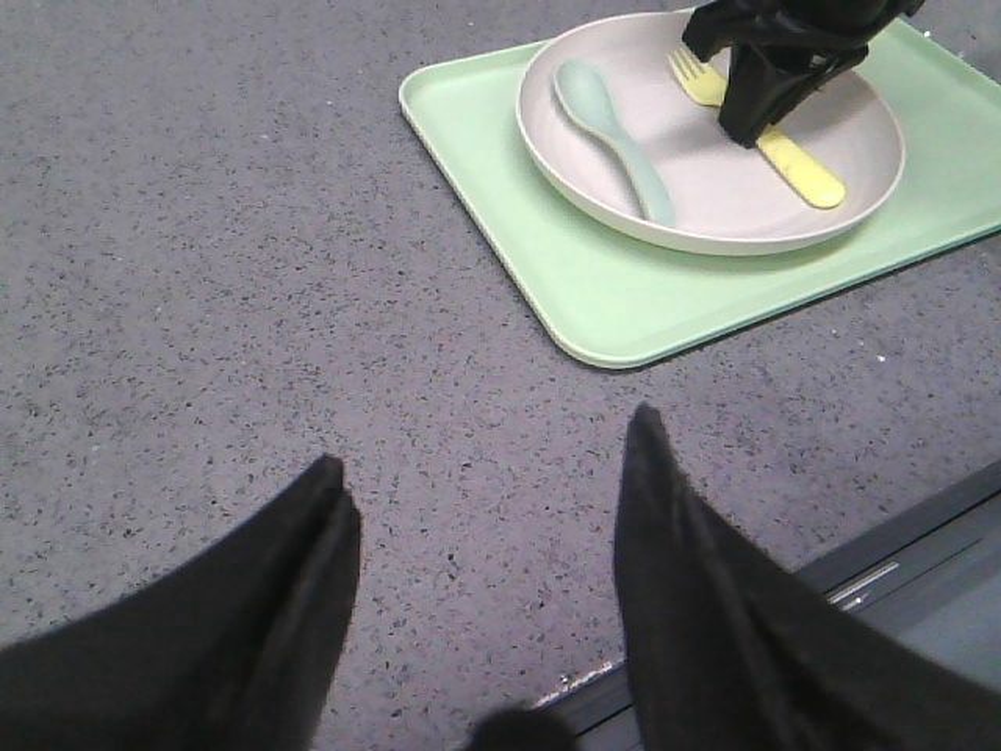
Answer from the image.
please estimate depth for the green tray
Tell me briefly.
The distance between the lens and the green tray is 390 millimeters.
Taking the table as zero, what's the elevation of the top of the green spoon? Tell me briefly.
The top of the green spoon is 24 millimeters above the table.
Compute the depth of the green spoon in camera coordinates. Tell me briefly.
The camera sees the green spoon at a depth of 475 millimeters.
